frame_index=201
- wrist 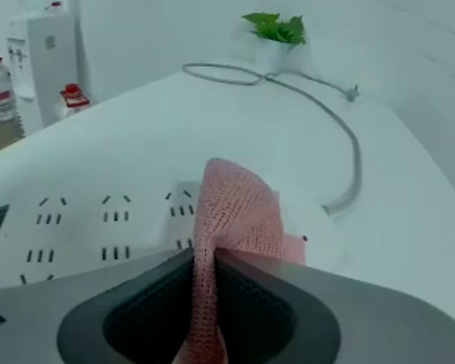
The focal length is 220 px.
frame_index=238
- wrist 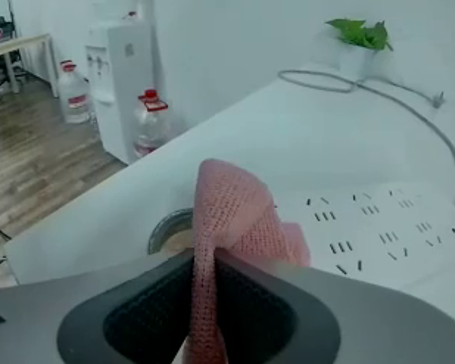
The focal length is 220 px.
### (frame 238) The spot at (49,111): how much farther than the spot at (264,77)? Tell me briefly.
Around 107.4cm, I think.

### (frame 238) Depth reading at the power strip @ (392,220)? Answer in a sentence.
It's roughly 16.0cm from the lens.

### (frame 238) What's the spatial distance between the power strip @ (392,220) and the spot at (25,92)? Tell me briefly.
Straight line: 389.6cm.

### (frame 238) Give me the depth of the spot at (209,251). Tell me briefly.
About 10.5cm from the camera.

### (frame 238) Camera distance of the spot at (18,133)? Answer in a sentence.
That's 161.1cm.

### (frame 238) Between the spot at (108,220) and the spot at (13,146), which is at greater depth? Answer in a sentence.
My answer is the spot at (13,146).

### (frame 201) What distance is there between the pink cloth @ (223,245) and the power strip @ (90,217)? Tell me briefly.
Looks like 8.6cm.

